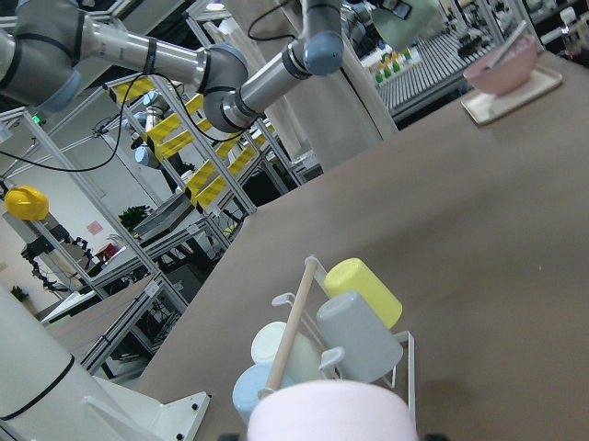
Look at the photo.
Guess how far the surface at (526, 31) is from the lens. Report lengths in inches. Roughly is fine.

47 in

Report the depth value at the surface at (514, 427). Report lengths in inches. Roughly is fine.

16 in

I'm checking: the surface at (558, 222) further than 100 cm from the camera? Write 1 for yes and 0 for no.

0

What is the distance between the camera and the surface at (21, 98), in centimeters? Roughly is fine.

88 cm

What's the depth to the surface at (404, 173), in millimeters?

1162 mm

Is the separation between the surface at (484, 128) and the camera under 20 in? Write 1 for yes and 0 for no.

0

